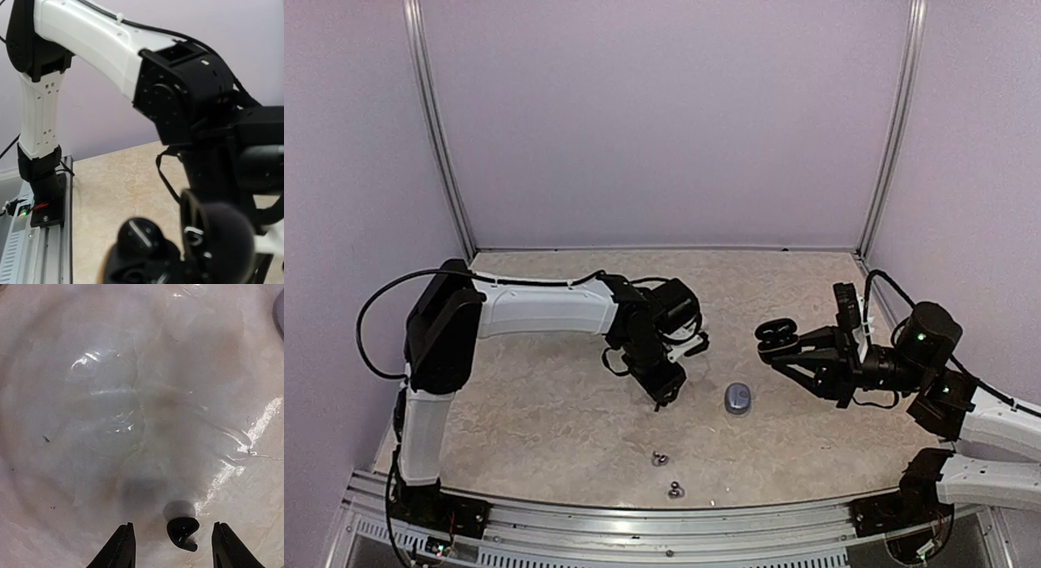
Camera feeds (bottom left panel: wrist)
Q: lateral offset of the black comma-shaped earbud at (182, 530) from the end effector's fingertips. (in m)
-> 0.006m to the right
How much does the wrist need to advance for the fingertips to be even with the black comma-shaped earbud at (182, 530) (m)?
-> 0.016m
